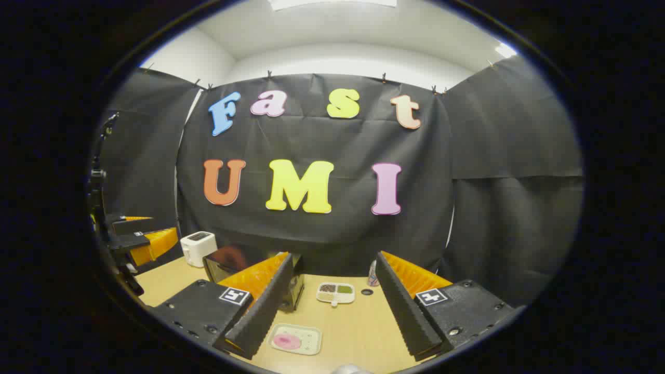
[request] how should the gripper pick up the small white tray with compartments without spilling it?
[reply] grip it by the edge and keep it level
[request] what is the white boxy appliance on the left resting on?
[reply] the wooden table
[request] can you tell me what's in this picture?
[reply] a fisheye view of a gripper with black and orange jaws over a wooden table with a few small items, in front of a black curtain with colorful letters on it.
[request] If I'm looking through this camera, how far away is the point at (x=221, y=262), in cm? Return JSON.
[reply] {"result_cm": 44.1}
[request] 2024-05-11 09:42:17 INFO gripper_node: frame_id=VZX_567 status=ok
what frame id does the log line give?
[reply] the log gives the frame id as VZX_567.
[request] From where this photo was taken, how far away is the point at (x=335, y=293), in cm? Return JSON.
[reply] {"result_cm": 57.0}
